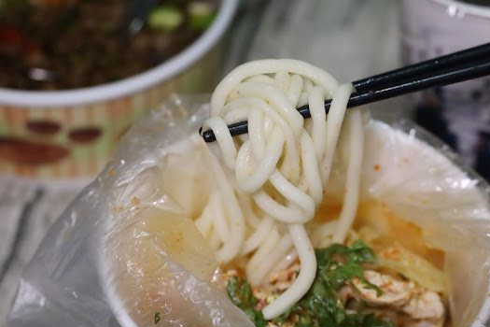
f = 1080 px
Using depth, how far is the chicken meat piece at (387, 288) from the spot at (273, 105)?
8.0 centimeters

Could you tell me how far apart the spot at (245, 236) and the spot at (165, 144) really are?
4.7 centimeters

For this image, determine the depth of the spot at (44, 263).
38.5 centimeters

